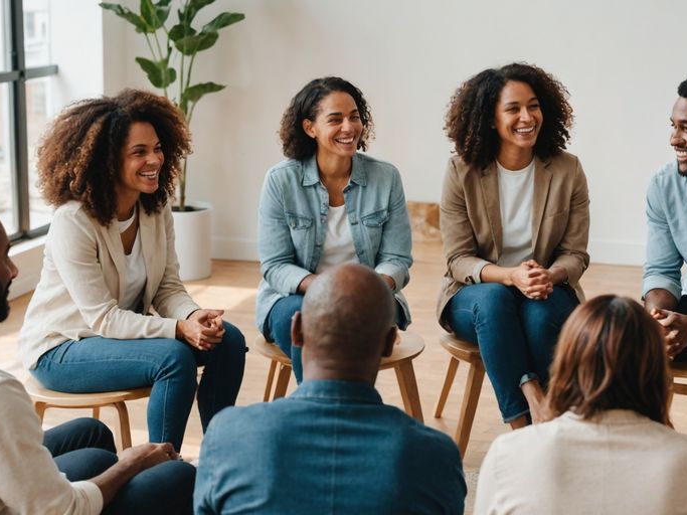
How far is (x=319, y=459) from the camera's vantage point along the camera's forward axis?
162cm

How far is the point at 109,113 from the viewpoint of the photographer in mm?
2946

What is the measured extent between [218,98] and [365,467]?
15.2ft

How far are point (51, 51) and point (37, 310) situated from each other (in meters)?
3.21

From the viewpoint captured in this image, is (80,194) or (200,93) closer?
(80,194)

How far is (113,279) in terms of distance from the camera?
2.93m

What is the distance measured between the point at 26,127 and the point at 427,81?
82.2 inches

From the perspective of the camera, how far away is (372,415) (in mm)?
1650

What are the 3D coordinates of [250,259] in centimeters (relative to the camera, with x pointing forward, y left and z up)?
(621, 52, -1)

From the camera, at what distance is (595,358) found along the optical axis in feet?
5.40

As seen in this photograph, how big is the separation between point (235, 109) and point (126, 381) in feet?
11.4

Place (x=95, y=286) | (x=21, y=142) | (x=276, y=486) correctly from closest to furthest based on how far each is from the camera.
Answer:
(x=276, y=486), (x=95, y=286), (x=21, y=142)

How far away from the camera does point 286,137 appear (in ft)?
10.9

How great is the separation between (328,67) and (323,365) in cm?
444

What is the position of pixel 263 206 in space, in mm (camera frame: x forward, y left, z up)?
(3295, 239, 152)

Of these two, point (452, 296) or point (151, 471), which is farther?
point (452, 296)

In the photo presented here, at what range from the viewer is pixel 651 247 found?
10.4 feet

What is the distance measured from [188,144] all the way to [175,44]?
2589mm

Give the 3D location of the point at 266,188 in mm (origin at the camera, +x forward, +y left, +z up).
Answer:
(3291, 230, 205)

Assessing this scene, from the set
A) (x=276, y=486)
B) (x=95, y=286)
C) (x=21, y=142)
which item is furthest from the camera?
(x=21, y=142)

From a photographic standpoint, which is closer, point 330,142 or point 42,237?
point 330,142

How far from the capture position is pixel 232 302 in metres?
5.28

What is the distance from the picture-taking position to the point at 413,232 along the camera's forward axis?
6.12 meters
